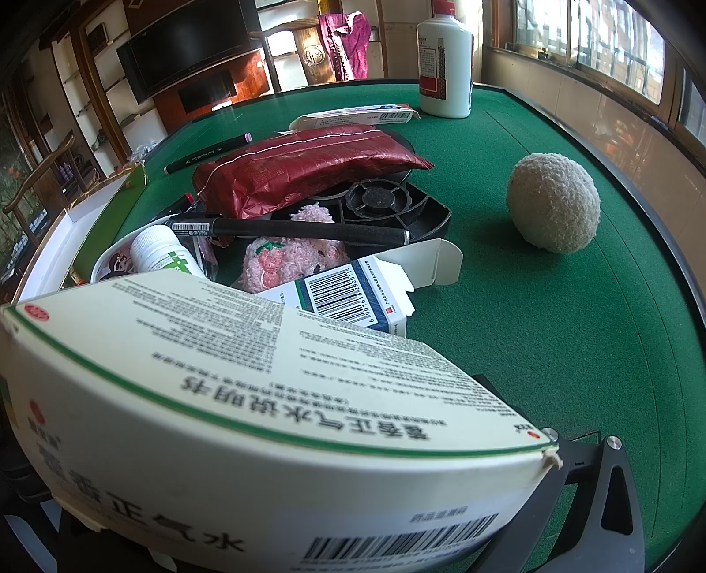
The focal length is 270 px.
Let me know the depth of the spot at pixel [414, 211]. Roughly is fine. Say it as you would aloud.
Fourteen centimetres
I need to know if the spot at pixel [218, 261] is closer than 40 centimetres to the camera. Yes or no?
Yes
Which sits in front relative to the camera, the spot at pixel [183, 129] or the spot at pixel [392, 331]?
The spot at pixel [392, 331]
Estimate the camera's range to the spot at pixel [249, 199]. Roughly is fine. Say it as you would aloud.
Fourteen centimetres
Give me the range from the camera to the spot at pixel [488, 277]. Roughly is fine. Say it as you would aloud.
Fourteen centimetres
